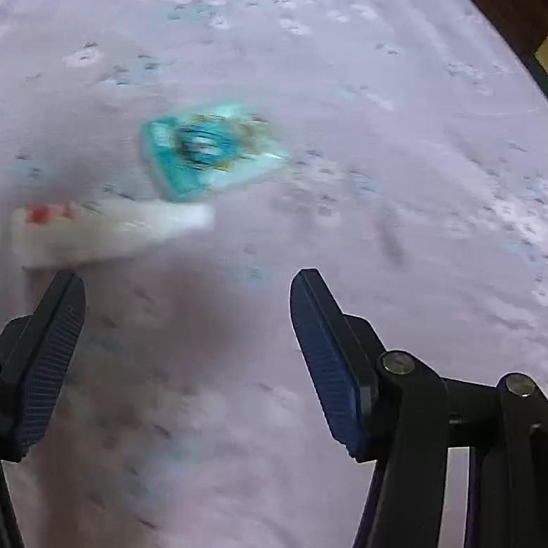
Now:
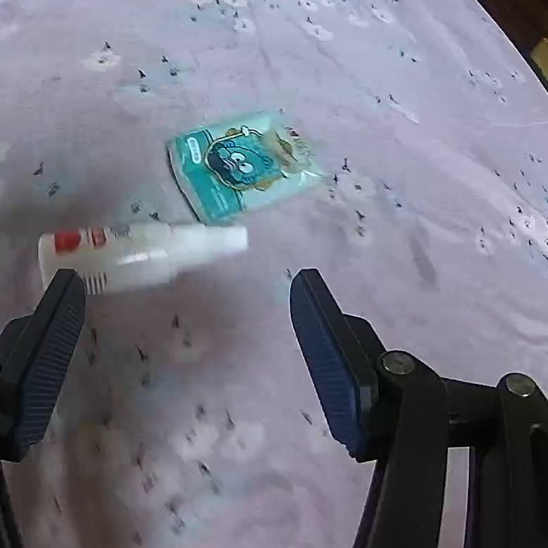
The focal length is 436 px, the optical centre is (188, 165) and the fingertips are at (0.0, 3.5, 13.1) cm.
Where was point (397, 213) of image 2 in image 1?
[364, 196]
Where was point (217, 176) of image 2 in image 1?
[180, 157]
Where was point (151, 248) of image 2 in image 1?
[118, 224]
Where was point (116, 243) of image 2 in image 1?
[85, 218]
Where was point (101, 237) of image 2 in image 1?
[69, 211]
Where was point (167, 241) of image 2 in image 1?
[133, 217]
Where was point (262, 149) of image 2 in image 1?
[224, 132]
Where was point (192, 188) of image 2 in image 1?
[157, 168]
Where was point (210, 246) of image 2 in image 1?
[173, 222]
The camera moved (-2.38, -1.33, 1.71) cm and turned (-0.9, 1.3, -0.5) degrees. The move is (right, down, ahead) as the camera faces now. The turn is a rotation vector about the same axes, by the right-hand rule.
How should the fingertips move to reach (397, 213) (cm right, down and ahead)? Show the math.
Match in image 1: (364, 196)
Lens distortion: too large to triangulate
Depth ≈ 25.4 cm
Right of the camera ≈ 13.3 cm
Down from the camera ≈ 3.1 cm
Offset = (right, down, depth) - fingertips = (13.3, 3.1, 25.4) - (0.0, 3.5, 13.1) = (13.3, -0.4, 12.3) cm
Is that point where the fingertips would close? no
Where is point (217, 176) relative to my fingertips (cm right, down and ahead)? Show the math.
Match in image 1: (180, 157)
Lens distortion: small
Corrected for the turn = (180, 157) rotated by (0.9, -1.3, 0.5) degrees = (170, 150)
Disparity in x = 170 - 217 = -47 px
Pixels from centre = 170 - 188 = -18 px
Depth = (focal length · move right - pixels from centre · move ahead) / disparity = (436 · (-2.38) - (-18) · 1.71) / (-47) = (-1037.68 - (-30.78)) / (-47) = -1006.9 / (-47) = 21.4 cm
Right of the camera = (x - centre x) · depth / focal length = (217 - 188) · 21.4 / 436 = 1.4 cm
Down from the camera = (y - centre y) · depth / focal length = (176 - 165) · 21.4 / 436 = 0.5 cm
Offset = (right, down, depth) - fingertips = (1.4, 0.5, 21.4) - (0.0, 3.5, 13.1) = (1.4, -3.0, 8.3) cm
Is that point where the fingertips would close? no
